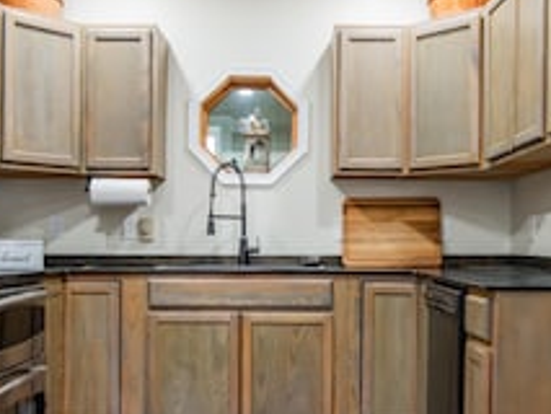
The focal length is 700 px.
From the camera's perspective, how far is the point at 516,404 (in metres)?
2.23

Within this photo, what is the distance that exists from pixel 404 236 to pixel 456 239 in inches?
11.2

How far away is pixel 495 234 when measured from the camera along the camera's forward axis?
3.97 meters

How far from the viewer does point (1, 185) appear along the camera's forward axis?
380 centimetres

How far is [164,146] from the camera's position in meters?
3.81

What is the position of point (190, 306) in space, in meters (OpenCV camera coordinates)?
(-0.42, 0.49, 3.32)

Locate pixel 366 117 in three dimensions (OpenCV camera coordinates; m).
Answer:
(0.45, -0.46, 3.70)

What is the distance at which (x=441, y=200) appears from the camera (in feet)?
13.0

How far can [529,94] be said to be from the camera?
110 inches

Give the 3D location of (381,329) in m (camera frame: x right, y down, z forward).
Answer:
(0.50, 0.60, 3.40)

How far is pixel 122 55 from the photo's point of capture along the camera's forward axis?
3.57 meters

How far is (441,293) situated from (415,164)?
99 centimetres

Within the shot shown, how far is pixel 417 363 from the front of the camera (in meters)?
3.39

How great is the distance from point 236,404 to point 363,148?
1460 millimetres

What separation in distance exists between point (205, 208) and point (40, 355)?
1.41 metres

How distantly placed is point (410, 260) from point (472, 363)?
1.46 m

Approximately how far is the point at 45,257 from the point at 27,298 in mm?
1298

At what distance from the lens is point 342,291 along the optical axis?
11.1 feet
